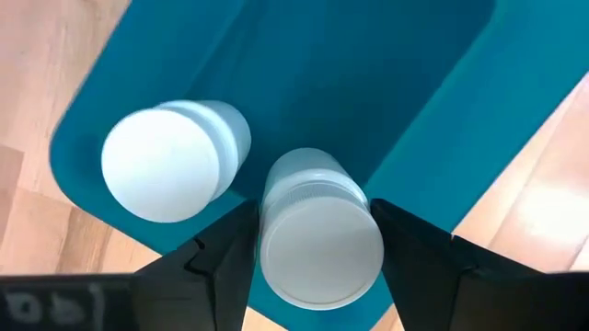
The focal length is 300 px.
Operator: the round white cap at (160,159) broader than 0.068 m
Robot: No.
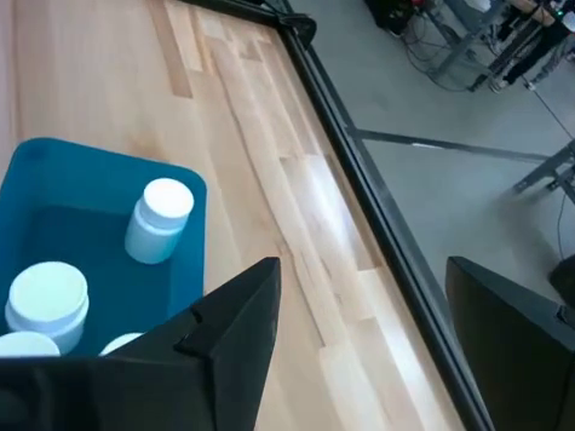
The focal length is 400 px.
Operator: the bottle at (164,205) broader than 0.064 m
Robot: No.
